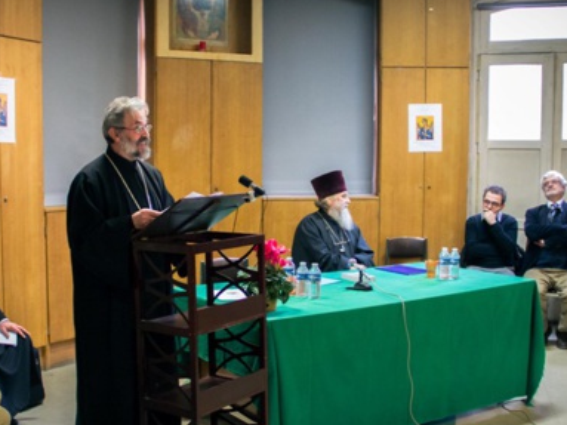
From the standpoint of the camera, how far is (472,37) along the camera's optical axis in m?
7.34

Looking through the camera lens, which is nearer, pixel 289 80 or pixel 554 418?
pixel 554 418

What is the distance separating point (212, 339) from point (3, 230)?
218 cm

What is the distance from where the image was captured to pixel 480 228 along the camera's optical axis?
6545 millimetres

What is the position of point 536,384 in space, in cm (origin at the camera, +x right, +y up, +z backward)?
(152, -103, -473)

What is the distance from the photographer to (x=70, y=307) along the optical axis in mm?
5648

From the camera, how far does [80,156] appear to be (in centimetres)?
594

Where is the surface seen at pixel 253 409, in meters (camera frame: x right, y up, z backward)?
(-0.15, -1.02, -3.96)

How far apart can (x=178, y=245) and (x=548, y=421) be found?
2704mm

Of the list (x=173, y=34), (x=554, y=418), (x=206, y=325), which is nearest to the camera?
(x=206, y=325)

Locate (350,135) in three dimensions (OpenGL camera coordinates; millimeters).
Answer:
(631, 734, -7311)

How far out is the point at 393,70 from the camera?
7.03m

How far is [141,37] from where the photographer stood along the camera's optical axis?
6.25 m

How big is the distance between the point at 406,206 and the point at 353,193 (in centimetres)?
52

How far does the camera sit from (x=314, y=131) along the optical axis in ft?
23.6

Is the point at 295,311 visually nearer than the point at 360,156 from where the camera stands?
Yes

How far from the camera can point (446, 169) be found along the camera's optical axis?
7168mm

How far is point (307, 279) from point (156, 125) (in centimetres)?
265

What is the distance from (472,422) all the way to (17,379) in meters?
2.59

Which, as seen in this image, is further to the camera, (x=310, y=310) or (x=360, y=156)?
(x=360, y=156)

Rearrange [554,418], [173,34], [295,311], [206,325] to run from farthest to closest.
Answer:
[173,34] > [554,418] > [295,311] > [206,325]

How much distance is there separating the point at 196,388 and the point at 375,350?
1195mm

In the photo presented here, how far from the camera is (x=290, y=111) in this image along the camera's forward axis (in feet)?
23.3
